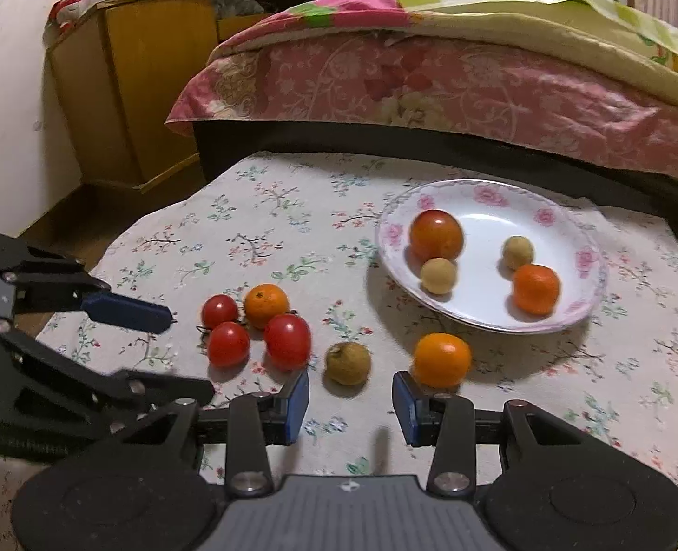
How far does the spot at pixel (169, 74) lie from the point of view of this shot? No need to be exact. Say it as you would aloud.
Seventy-one centimetres.

does the spot at pixel (450, 230) sit further than 10 centimetres away from the lens
Answer yes or no.
Yes.

how far the spot at pixel (571, 122) from the spot at pixel (169, 74)
No need to be exact. Say it as you would aloud.
Eighty-eight centimetres.

Which is closer: the spot at pixel (128, 548), the spot at pixel (571, 122)?
The spot at pixel (128, 548).

what depth is the spot at pixel (462, 243) at
No need to be exact. Say it as you would aloud.
Twenty-four centimetres.

Farther one, the spot at pixel (186, 549) or the spot at pixel (526, 64)?
The spot at pixel (526, 64).

